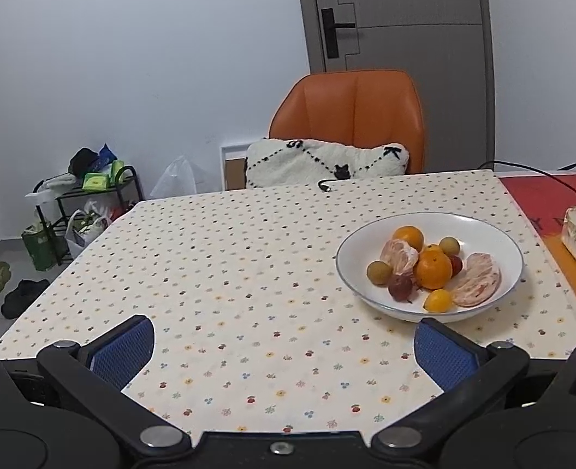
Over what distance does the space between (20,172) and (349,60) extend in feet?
6.831

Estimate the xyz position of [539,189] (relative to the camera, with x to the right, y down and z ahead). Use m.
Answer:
(0.426, -0.072, 0.593)

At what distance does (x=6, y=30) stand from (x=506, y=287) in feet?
8.699

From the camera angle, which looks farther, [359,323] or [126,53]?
[126,53]

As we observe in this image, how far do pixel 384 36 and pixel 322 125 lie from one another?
0.820m

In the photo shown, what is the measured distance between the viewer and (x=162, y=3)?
66.19 inches

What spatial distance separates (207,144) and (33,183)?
4.038 ft

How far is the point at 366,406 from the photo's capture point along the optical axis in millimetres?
301

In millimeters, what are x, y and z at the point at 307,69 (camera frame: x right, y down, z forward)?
(90, -760, 1776)

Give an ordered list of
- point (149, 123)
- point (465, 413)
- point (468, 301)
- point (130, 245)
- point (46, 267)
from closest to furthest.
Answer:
point (465, 413), point (468, 301), point (130, 245), point (149, 123), point (46, 267)

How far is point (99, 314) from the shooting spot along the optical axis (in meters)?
0.462

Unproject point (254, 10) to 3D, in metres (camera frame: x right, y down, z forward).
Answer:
(-0.153, -1.027, 1.670)

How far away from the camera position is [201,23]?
171.7cm

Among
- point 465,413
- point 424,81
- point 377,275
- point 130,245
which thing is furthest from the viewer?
point 424,81

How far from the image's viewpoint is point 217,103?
6.208 ft

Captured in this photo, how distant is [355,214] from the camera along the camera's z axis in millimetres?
615

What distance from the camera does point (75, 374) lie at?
72mm

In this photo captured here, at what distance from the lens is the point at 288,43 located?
173.0cm

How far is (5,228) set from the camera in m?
2.405

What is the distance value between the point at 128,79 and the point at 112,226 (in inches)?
58.15

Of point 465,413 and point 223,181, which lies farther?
point 223,181

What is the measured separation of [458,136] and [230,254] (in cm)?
163.4

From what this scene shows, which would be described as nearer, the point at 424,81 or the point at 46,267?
the point at 424,81
